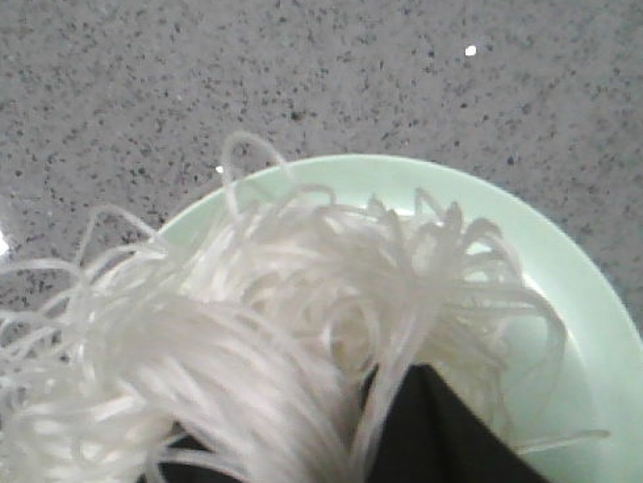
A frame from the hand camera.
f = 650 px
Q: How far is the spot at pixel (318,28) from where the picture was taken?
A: 29.7 centimetres
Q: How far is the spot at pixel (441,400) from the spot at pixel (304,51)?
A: 22.5 centimetres
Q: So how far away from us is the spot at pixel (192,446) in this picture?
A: 9.3 centimetres
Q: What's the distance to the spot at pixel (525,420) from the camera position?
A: 20.5 centimetres
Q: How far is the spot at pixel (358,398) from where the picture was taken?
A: 10.6 centimetres
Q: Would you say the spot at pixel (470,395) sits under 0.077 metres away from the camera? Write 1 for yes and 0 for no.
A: 0
